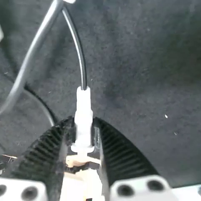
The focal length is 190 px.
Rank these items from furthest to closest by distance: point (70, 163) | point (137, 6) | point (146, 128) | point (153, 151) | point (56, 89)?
point (70, 163)
point (153, 151)
point (146, 128)
point (56, 89)
point (137, 6)

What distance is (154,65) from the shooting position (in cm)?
11.8

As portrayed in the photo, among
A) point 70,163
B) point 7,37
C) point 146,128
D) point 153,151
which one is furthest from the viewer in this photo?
point 70,163

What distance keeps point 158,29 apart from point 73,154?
0.180m

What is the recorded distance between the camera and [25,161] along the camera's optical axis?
0.305ft

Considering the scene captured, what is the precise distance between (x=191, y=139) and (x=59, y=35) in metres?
0.138

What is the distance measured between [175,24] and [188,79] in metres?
0.039

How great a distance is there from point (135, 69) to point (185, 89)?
37 millimetres

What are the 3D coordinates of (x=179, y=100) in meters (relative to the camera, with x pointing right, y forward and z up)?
(0.056, 0.137, 0.000)

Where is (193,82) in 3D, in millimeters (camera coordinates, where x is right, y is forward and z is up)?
(59, 124, 12)

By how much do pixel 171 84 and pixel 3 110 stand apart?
14.2 centimetres

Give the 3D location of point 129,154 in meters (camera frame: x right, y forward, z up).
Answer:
(0.015, 0.097, -0.027)

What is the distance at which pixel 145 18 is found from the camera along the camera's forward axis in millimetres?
97

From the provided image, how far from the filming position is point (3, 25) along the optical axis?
0.357 feet

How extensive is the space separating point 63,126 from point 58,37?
55 mm

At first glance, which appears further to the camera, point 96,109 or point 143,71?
point 96,109

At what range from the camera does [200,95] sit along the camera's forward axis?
131 millimetres

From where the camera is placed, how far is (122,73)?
125 mm

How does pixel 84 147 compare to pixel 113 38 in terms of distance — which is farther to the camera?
pixel 84 147

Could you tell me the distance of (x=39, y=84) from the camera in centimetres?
14.2

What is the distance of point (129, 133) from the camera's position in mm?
174

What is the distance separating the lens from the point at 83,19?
10.1 centimetres

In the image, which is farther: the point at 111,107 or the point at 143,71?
the point at 111,107
